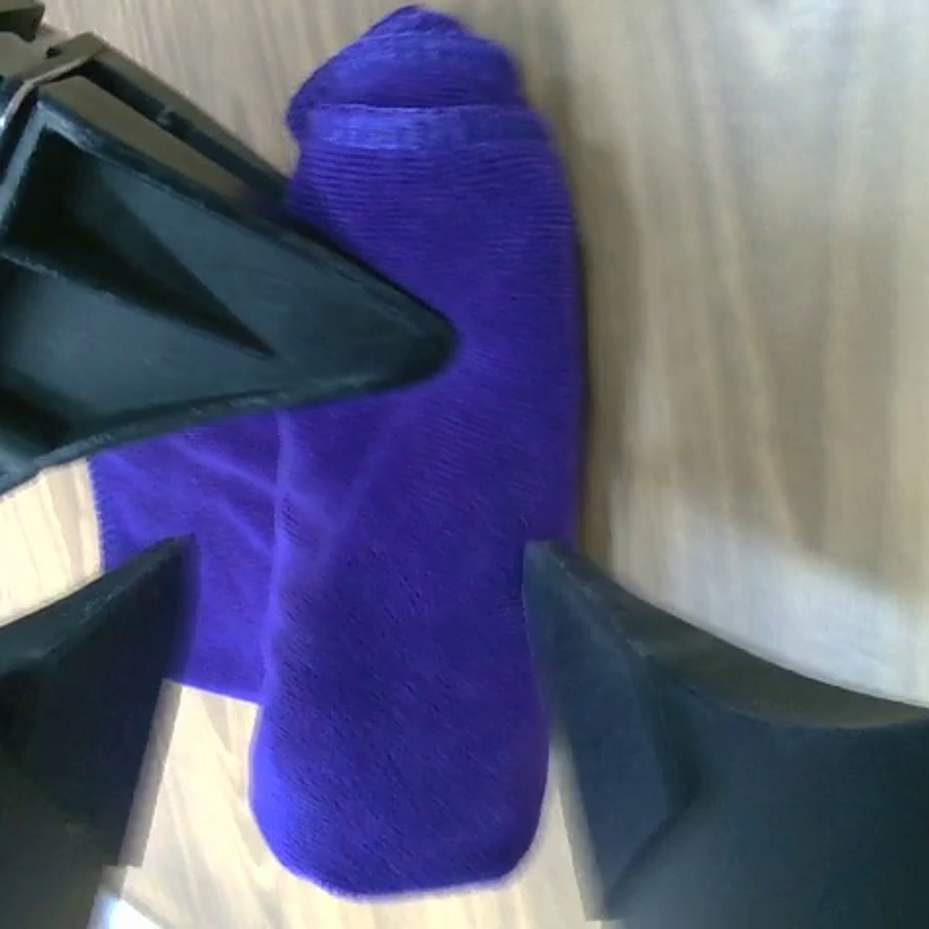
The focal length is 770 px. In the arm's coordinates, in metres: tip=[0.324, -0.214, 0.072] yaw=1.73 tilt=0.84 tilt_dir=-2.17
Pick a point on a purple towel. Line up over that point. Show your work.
Purple towel: pixel (365, 528)
Spot straight below the gripper: (367, 549)
Gap right in the image ≈ -0.001 m
Gap up in the image ≈ 0.003 m
Image right, in the arm's axes = (cos(yaw), sin(yaw)) = (cos(1.73), sin(1.73)) = (-0.159, 0.987)
Image up, in the arm's axes = (-sin(yaw), cos(yaw)) = (-0.987, -0.159)
Move = gap right * image right + gap up * image up = -0.001 * (-0.159, 0.987) + 0.003 * (-0.987, -0.159) = (-0.003, -0.001) m
Goal = tip + move = (0.324, -0.214) + (-0.003, -0.001) = (0.321, -0.215) m
Length of the move = sqrt((-0.003)^2 + (-0.001)^2) = 0.003 m
Lined up to begin with (within 0.02 m)? 0.003 < 0.02, so yes
